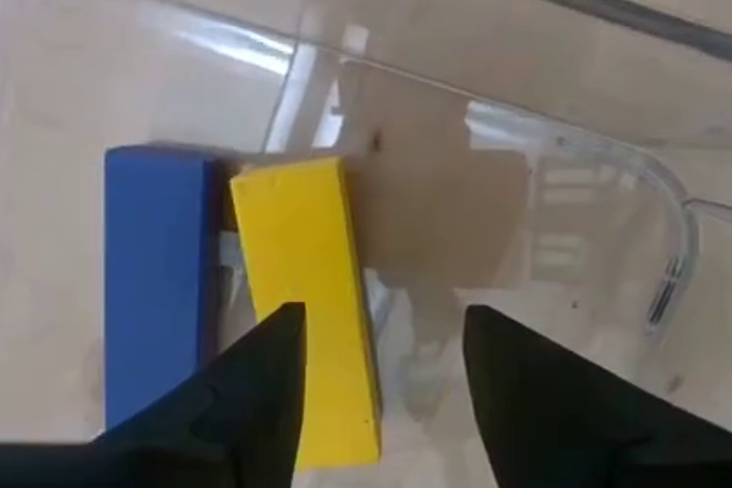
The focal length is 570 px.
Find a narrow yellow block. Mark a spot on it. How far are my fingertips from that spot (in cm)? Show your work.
Where the fingertips would meet: at (390, 336), depth ≈ 11.0 cm
Narrow yellow block: at (288, 197), depth ≈ 12.1 cm
Ahead = object depth - fingertip depth = 12.1 - 11.0 = 1.1 cm
Right of the fingertips ≈ -2.1 cm
Down from the fingertips ≈ -2.7 cm
Straight-line distance = √(ahead² + right² + down²) = √(1.1² + (-2.1)² + (-2.7)²) = 3.6 cm
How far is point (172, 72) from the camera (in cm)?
13.6
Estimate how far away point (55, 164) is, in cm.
14.4
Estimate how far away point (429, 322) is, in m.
0.144
